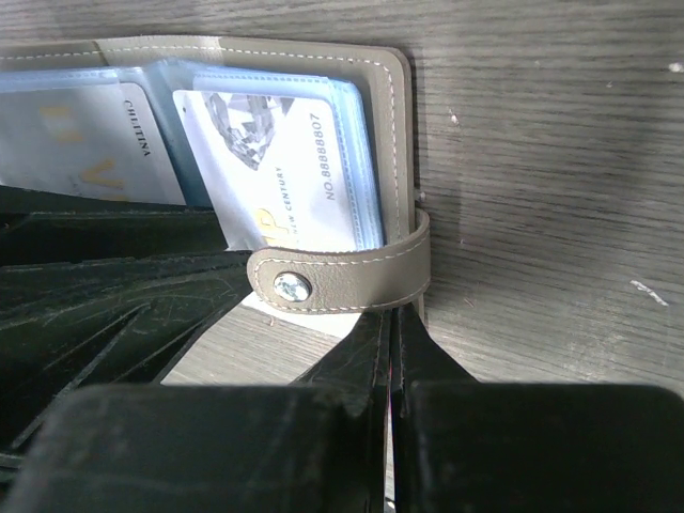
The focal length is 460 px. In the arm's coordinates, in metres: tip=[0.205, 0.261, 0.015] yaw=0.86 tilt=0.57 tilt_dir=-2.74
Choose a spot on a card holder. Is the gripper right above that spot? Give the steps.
Card holder: at (377, 278)
Spot straight below the gripper: (400, 300)
Error right in the image ≈ 0.008 m (as if seen from straight overhead; perspective puts the point's pixel left of the landing spot)
Error up in the image ≈ 0.031 m
Image right, in the arm's axes = (cos(yaw), sin(yaw)) = (cos(0.86), sin(0.86)) = (0.652, 0.758)
Image up, in the arm's axes = (-sin(yaw), cos(yaw)) = (-0.758, 0.652)
Move = error right × image right + error up × image up = 0.008 × (0.652, 0.758) + 0.031 × (-0.758, 0.652) = (-0.018, 0.026) m
Goal = tip + move = (0.205, 0.261) + (-0.018, 0.026) = (0.187, 0.287) m
Distance to move = √((-0.018)² + 0.026²) = 0.032 m
Lined up (within 0.02 m)? 0.032 ≥ 0.02, so no
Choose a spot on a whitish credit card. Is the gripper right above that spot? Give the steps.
Whitish credit card: at (70, 141)
Spot straight below the gripper: (400, 300)
Error right in the image ≈ -0.102 m
Error up in the image ≈ 0.045 m
Image right, in the arm's axes = (cos(yaw), sin(yaw)) = (cos(0.86), sin(0.86)) = (0.652, 0.758)
Image up, in the arm's axes = (-sin(yaw), cos(yaw)) = (-0.758, 0.652)
Move = error right × image right + error up × image up = -0.102 × (0.652, 0.758) + 0.045 × (-0.758, 0.652) = (-0.101, -0.048) m
Goal = tip + move = (0.205, 0.261) + (-0.101, -0.048) = (0.104, 0.213) m
Distance to move = √((-0.101)² + (-0.048)²) = 0.112 m
Lined up (within 0.02 m)? 0.112 ≥ 0.02, so no
